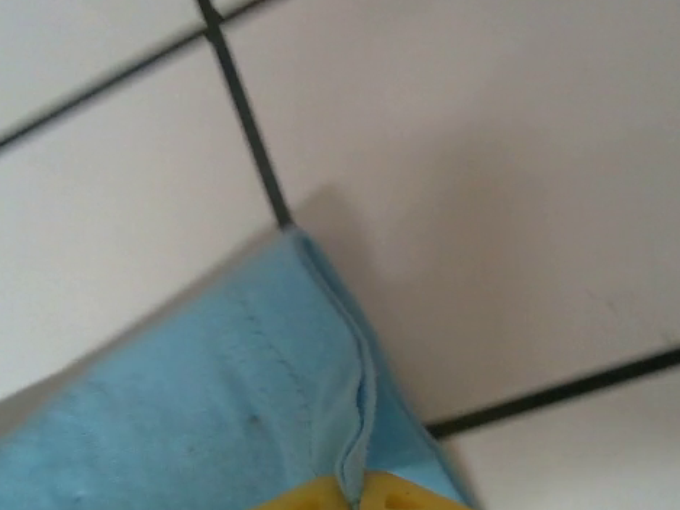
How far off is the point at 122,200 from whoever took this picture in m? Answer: 0.136 meters
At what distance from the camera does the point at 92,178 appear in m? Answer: 0.139 meters
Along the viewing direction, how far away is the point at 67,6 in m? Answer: 0.142 meters
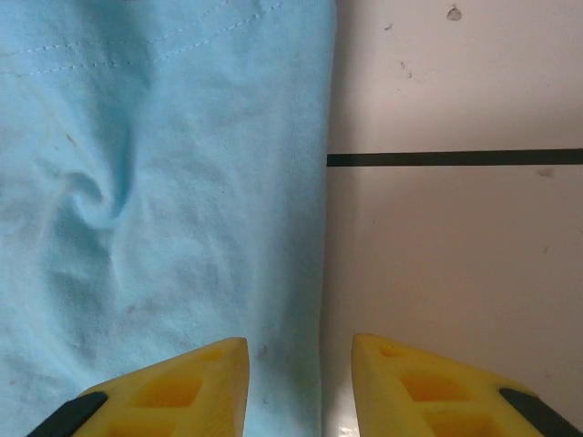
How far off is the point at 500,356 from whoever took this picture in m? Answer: 0.092 meters
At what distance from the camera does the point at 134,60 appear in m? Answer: 0.131 meters
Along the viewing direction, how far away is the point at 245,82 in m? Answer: 0.121 meters
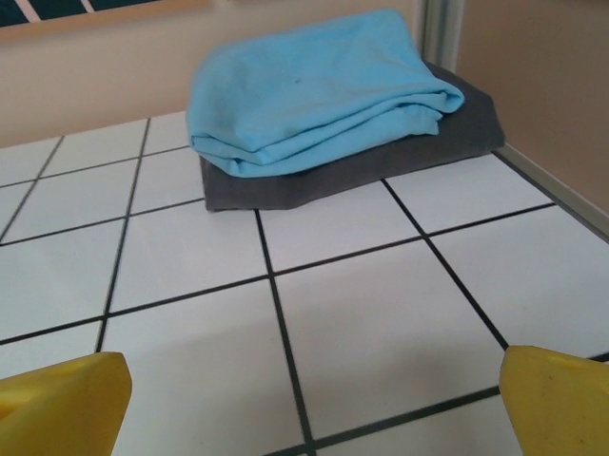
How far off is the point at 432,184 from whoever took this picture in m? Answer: 0.279 meters
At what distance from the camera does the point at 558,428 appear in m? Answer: 0.073 meters
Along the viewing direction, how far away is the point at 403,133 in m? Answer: 0.260 meters
